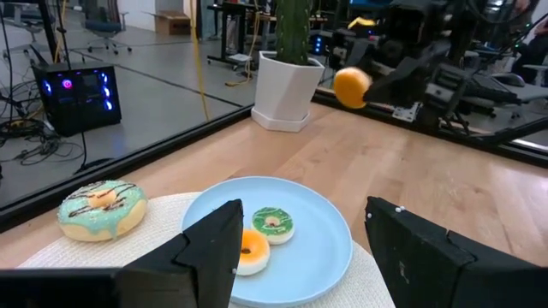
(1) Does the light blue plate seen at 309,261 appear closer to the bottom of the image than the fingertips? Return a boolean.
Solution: True
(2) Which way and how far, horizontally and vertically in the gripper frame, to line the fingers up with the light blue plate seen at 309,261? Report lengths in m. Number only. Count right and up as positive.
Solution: +0.025, -0.151
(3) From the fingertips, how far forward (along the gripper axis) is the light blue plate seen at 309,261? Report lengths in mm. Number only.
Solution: 144
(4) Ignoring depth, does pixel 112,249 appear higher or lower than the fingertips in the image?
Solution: Lower
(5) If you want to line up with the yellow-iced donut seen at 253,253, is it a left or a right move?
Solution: left
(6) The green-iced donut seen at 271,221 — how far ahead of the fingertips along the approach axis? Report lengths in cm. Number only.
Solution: 17.9
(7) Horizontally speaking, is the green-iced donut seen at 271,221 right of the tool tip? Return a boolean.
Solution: False
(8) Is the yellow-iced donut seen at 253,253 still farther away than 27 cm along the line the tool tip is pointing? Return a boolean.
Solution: False
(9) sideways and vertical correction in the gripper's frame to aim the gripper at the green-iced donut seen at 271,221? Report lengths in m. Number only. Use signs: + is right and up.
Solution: -0.017, -0.123
